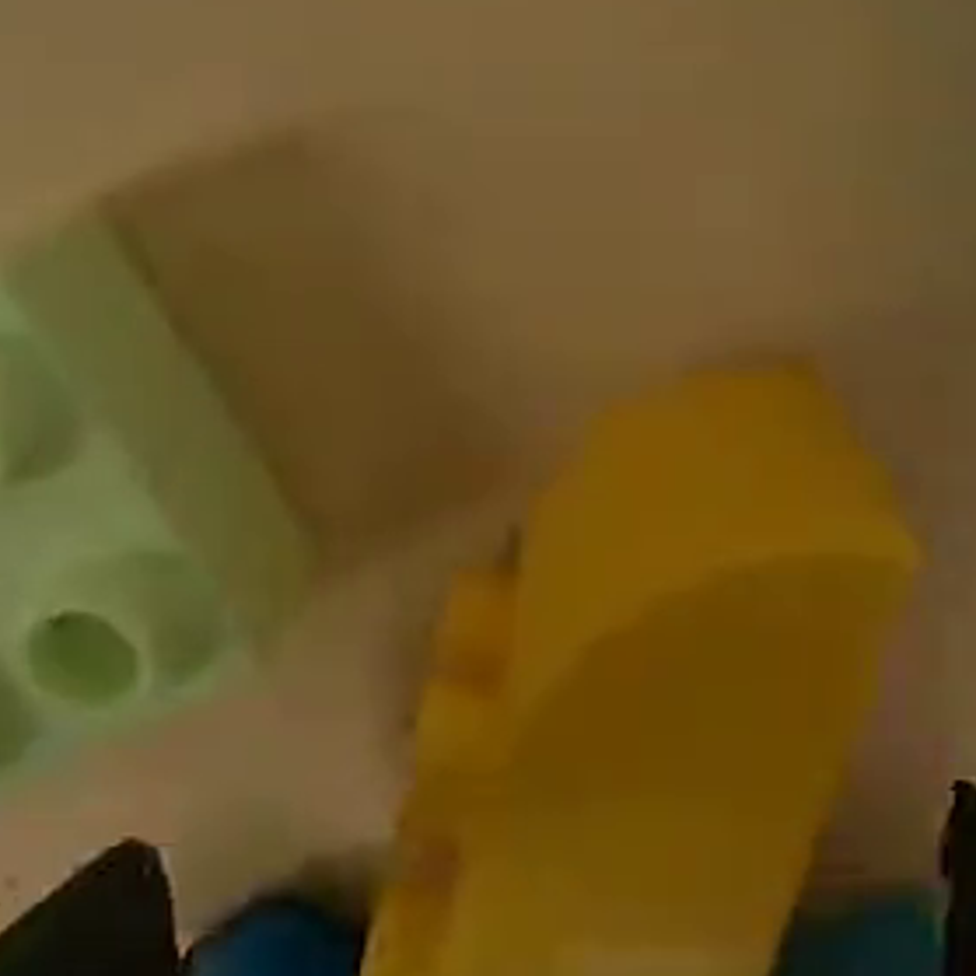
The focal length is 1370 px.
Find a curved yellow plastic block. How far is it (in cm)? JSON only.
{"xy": [687, 753], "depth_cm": 8.1}
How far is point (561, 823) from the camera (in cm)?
8.2
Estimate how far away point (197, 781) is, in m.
0.114
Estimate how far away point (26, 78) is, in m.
0.096
